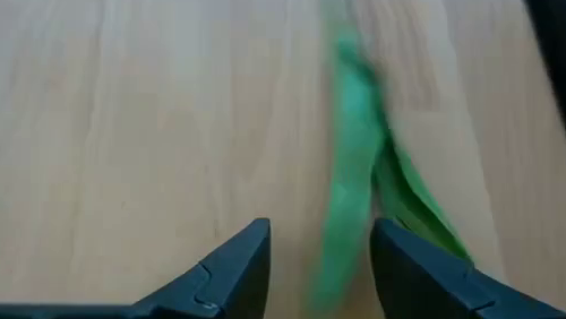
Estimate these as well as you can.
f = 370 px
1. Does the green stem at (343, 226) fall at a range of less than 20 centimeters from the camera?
Yep
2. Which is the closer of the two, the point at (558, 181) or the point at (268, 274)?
The point at (268, 274)
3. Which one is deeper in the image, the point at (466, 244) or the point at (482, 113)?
The point at (482, 113)
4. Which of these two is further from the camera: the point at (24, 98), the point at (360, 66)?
The point at (360, 66)
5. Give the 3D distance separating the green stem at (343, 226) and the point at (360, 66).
7 centimeters
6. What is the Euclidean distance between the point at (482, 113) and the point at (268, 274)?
11 centimeters
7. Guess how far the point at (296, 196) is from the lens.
12 centimeters
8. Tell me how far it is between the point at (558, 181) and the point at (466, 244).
5 centimeters
